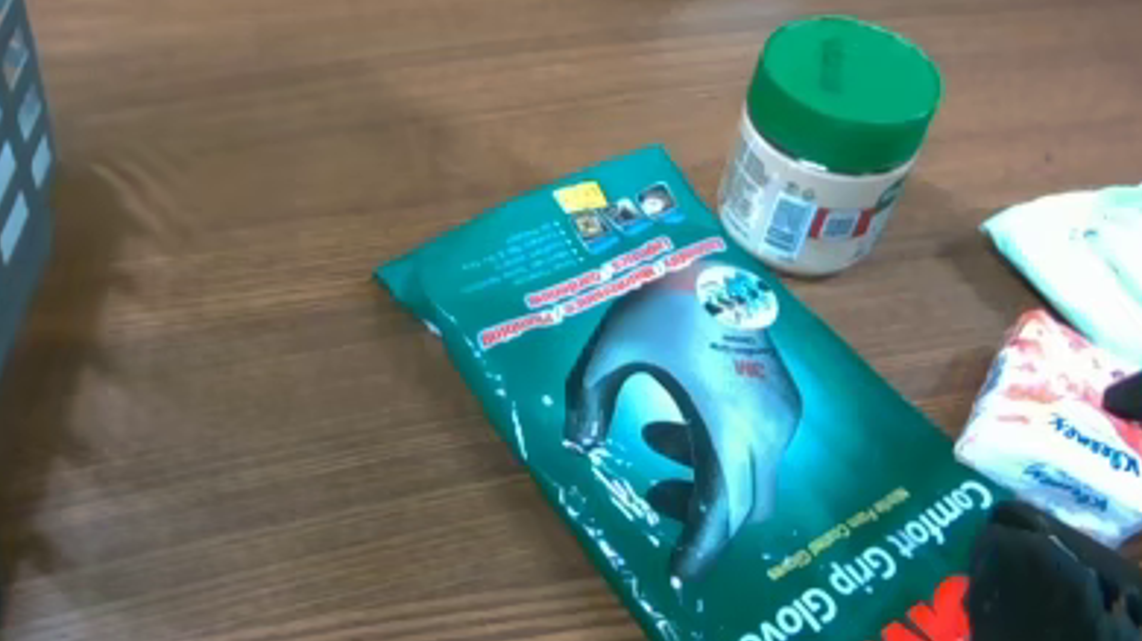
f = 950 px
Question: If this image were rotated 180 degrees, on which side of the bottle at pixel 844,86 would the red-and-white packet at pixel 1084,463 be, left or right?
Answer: Left.

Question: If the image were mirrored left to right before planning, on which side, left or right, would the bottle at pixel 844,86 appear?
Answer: Left.

